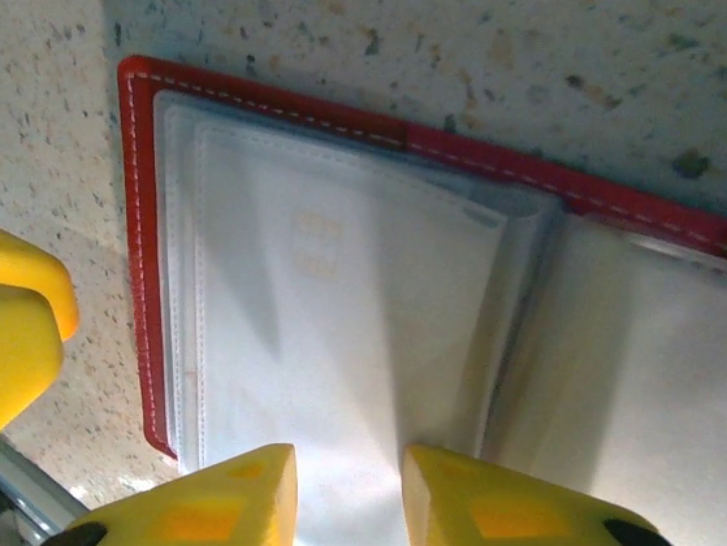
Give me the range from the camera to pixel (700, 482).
Close to 7 cm.
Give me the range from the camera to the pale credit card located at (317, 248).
Close to 9 cm.
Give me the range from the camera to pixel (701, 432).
Close to 7 cm.
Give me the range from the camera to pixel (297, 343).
Close to 10 cm.
